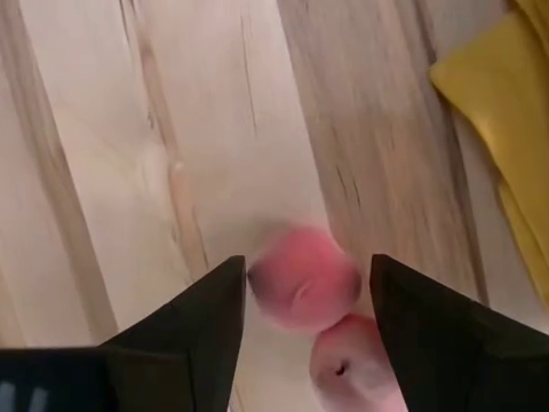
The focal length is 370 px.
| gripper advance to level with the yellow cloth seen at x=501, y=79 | 1.0 centimetres |
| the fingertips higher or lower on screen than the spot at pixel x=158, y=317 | Higher |
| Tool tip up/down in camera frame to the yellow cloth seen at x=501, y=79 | Up |
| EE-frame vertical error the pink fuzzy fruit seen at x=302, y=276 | 0.3 centimetres down |
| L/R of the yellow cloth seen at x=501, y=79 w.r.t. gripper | Right |
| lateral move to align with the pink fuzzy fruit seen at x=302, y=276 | 0.3 centimetres to the left |
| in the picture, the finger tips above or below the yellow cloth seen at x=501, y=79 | Below |
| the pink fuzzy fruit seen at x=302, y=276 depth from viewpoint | 11.2 centimetres |
